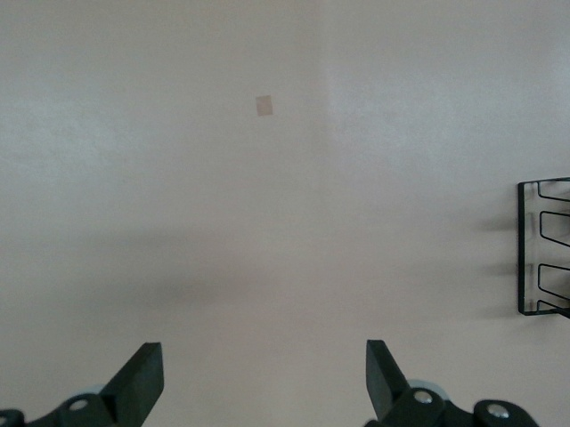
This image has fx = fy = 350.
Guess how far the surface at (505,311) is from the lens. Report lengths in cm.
About 58.5 centimetres from the camera.
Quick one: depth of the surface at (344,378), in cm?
That's 59.7 centimetres.
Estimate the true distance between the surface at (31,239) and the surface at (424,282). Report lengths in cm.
65.1 centimetres or so.
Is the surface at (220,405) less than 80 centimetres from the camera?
yes
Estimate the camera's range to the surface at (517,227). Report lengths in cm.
It's roughly 56.5 centimetres from the lens.
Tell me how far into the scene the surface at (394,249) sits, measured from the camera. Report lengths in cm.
56.8 centimetres.
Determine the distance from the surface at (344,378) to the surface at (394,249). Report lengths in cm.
My estimate is 24.2 centimetres.
